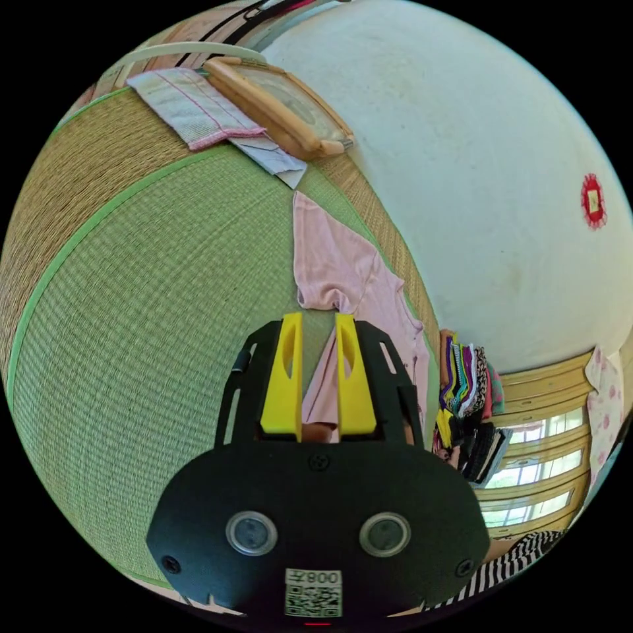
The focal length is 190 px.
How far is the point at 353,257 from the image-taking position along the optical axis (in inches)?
15.53

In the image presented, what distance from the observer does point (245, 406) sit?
67mm

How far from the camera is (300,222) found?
289 mm

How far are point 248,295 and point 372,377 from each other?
179 millimetres

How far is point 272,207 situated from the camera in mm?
254

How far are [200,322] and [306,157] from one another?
0.403 meters

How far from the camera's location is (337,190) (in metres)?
0.413

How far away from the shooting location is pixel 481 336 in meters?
1.085

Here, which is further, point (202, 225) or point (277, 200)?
point (277, 200)

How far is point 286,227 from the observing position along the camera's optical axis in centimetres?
27.1

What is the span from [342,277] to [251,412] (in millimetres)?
316

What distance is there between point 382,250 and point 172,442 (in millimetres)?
653

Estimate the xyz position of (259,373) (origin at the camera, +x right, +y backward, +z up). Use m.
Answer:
(-0.028, -0.080, -0.023)

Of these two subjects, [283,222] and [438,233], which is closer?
[283,222]

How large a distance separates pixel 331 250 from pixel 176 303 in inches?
11.00

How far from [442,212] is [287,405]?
897 millimetres

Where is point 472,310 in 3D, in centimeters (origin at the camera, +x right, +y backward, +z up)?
(96.4, -94.3, 7.0)

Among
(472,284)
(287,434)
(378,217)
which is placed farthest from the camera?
(472,284)

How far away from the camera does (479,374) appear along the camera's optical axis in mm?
869

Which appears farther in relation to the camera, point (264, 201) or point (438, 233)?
point (438, 233)

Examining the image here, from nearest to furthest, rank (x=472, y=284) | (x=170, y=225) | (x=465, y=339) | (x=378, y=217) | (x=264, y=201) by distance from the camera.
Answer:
(x=170, y=225), (x=264, y=201), (x=378, y=217), (x=472, y=284), (x=465, y=339)

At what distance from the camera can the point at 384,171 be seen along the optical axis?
560 millimetres

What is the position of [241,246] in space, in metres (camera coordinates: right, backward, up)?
(-0.099, -0.208, 0.093)
